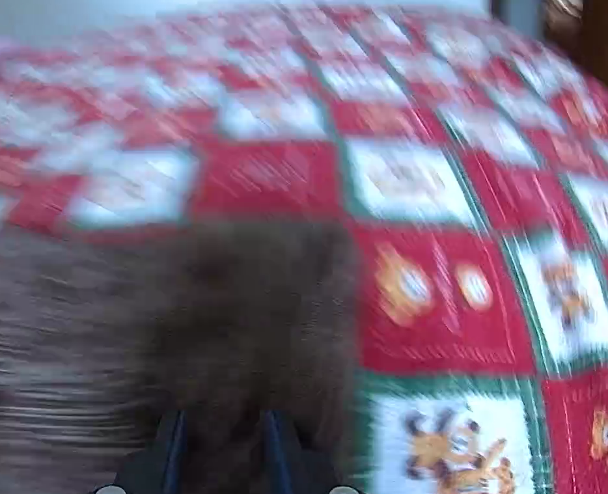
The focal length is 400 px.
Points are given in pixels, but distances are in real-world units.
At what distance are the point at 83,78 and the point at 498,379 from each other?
627mm

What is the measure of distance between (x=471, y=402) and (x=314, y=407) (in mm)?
71

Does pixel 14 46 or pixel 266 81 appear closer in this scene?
pixel 266 81

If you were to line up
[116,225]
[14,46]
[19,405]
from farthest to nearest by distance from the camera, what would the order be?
[14,46] → [116,225] → [19,405]

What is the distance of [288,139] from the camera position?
0.295 m

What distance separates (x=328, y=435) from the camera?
0.141m

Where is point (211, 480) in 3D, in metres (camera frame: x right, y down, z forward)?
(-0.030, 0.082, 0.120)

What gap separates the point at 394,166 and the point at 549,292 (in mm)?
131

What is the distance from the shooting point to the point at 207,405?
140mm

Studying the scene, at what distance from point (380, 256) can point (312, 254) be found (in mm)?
38

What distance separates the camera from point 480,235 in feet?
0.748

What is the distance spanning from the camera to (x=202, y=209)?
0.238 metres

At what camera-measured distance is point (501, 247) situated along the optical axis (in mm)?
221

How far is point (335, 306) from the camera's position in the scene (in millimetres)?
182

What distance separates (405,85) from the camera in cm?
39.4

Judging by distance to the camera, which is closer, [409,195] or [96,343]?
[96,343]

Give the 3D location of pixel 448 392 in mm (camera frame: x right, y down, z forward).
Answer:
(65, 59, 158)

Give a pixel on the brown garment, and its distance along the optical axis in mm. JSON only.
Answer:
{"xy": [251, 312], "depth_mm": 170}
